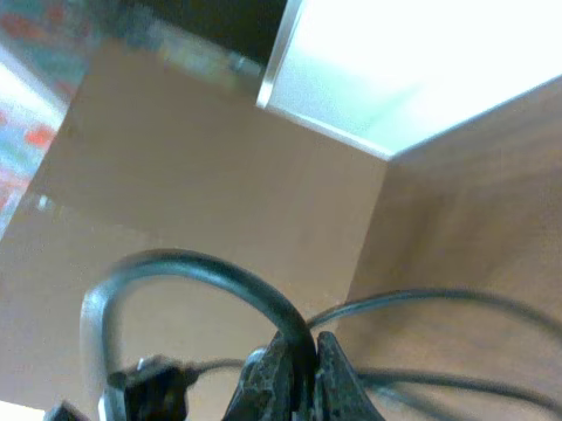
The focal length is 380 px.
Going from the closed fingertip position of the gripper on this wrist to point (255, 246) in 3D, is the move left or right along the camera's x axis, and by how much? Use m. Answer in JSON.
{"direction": "left", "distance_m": 0.066}

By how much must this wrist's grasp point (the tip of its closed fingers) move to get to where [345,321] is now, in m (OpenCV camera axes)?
(0.150, 0.231, 0.808)

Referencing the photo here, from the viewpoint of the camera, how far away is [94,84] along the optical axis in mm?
917

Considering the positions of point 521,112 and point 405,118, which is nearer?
point 521,112

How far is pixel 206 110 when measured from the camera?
945 millimetres

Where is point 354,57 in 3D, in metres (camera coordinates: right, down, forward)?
(0.129, -0.268, 0.656)

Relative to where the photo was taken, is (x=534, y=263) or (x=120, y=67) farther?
(x=120, y=67)

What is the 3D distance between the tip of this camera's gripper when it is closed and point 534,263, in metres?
0.453

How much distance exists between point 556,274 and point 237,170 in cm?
70.1

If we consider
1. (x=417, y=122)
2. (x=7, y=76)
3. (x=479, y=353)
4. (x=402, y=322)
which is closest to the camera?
(x=479, y=353)

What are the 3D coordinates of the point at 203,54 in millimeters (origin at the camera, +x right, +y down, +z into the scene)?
(-193, -391, 965)

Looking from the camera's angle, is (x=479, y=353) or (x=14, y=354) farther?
(x=14, y=354)

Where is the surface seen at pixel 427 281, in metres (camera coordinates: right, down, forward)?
(0.253, 0.122, 0.636)

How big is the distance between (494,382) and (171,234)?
0.707 m

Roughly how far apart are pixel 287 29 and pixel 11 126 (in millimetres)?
1293

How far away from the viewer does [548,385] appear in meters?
0.364

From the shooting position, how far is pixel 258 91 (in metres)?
0.972

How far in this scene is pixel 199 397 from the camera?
0.874 meters

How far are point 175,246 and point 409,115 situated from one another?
23.49 inches

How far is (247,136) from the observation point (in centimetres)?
95.3

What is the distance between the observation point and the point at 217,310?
89.7cm

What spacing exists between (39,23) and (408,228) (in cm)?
149.0

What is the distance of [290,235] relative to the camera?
0.942 m

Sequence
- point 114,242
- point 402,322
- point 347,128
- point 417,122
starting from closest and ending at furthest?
point 402,322
point 417,122
point 114,242
point 347,128

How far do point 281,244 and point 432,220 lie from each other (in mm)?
378

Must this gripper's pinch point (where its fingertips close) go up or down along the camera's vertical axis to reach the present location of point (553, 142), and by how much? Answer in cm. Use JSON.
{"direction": "up", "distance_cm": 12.5}

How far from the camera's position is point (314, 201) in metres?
0.960
